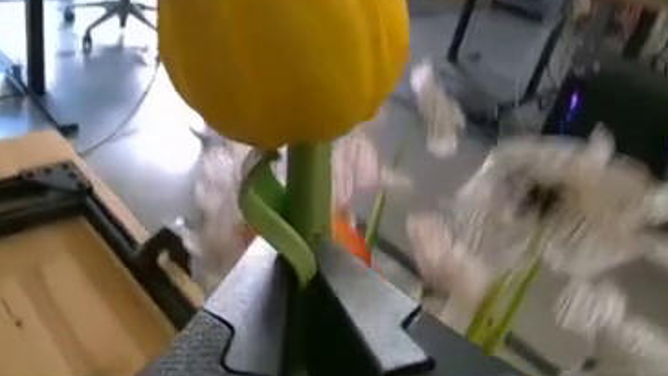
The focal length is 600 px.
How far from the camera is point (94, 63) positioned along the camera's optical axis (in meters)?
2.903

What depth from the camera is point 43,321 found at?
48.7 cm

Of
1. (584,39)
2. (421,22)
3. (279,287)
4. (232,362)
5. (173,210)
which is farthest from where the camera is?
(421,22)

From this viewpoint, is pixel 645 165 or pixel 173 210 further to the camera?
pixel 645 165

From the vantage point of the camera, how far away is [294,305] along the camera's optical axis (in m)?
0.087

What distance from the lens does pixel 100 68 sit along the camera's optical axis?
113.28 inches

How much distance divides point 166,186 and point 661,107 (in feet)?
6.379

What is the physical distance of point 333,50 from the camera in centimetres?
8.5

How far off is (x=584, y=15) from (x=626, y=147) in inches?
38.55

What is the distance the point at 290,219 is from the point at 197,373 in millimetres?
42

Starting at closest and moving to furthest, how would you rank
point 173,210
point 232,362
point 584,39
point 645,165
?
point 232,362, point 173,210, point 645,165, point 584,39

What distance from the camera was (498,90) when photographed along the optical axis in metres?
3.437

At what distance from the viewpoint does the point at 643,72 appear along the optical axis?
2.686m

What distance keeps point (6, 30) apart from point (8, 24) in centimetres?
4.8

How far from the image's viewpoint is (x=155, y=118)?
101.20 inches

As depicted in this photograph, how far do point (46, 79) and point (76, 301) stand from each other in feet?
8.191

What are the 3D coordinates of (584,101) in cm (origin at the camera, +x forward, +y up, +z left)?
(269.8, 37.3, -105.2)

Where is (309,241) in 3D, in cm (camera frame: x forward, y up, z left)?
(9.9, -0.9, 0.4)

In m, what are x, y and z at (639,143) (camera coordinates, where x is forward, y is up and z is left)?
(2.589, 0.183, -1.215)

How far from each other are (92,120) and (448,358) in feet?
8.559

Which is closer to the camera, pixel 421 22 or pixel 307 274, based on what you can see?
pixel 307 274

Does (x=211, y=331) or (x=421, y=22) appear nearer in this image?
(x=211, y=331)

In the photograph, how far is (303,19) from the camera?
0.273ft
